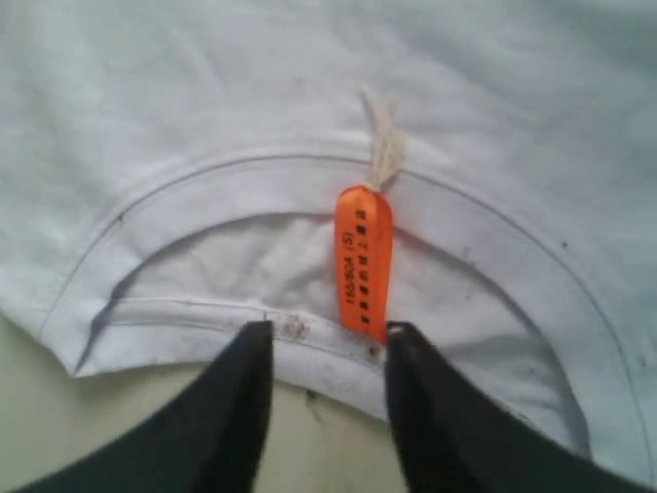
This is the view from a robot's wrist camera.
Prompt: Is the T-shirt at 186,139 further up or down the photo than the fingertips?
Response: Up

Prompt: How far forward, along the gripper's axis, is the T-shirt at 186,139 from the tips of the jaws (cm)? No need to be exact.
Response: 7cm

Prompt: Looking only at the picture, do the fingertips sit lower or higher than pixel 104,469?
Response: Higher

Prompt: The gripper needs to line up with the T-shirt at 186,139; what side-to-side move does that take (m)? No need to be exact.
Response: Left 0.05m

